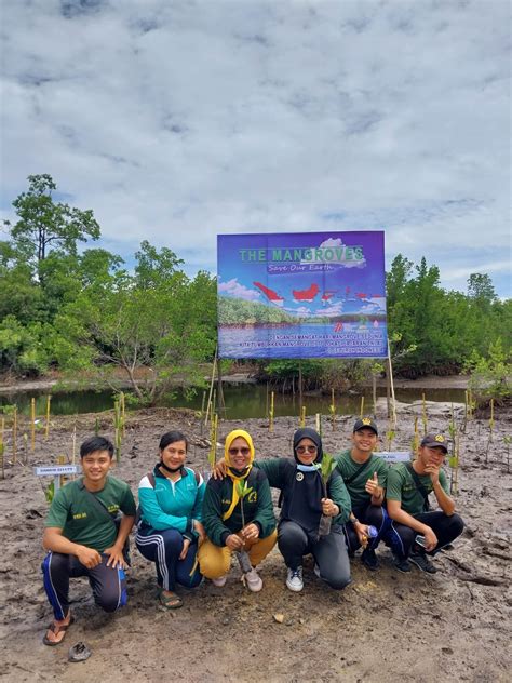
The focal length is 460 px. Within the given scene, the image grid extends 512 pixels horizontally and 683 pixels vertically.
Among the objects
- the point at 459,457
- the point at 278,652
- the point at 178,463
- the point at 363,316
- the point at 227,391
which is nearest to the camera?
the point at 278,652

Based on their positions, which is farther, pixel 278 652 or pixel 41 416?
pixel 41 416

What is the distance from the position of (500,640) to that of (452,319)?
26712mm

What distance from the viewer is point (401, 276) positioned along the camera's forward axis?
27.5 metres

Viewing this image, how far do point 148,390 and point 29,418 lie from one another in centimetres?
323

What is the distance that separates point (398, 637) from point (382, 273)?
842 cm

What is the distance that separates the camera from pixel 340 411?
1530cm

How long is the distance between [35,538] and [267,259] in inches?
290

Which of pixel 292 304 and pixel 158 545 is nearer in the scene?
pixel 158 545

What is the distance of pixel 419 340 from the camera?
84.9 ft

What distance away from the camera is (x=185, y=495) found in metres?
3.40

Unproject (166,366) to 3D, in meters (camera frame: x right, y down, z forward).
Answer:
(-2.52, 0.72, 13.04)

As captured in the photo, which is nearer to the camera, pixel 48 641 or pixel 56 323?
pixel 48 641

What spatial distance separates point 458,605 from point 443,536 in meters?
0.49

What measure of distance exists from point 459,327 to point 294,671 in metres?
27.4

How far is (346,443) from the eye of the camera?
343 inches

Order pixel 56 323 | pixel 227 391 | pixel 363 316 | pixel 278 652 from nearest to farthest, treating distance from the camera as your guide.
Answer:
1. pixel 278 652
2. pixel 363 316
3. pixel 56 323
4. pixel 227 391

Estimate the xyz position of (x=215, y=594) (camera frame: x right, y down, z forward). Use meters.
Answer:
(-0.30, 1.87, 3.40)

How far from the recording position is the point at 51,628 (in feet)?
9.62

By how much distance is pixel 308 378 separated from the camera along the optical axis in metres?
21.5

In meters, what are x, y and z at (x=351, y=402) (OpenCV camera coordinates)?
(3.66, 2.34, 17.67)

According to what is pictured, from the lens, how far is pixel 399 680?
8.36 feet

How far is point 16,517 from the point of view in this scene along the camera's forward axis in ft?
16.4
